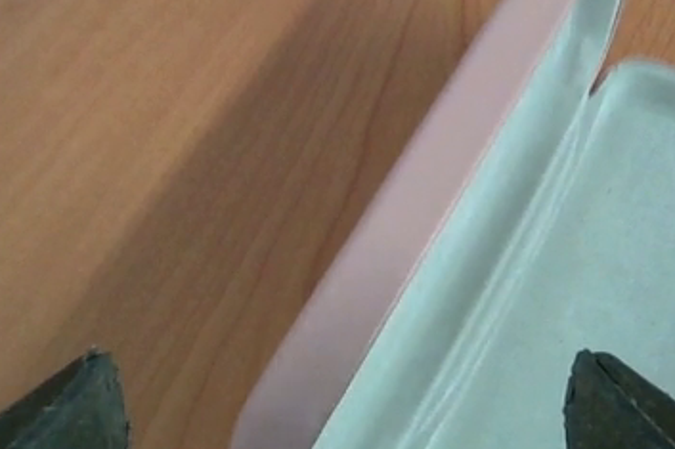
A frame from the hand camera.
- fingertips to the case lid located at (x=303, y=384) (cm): 3
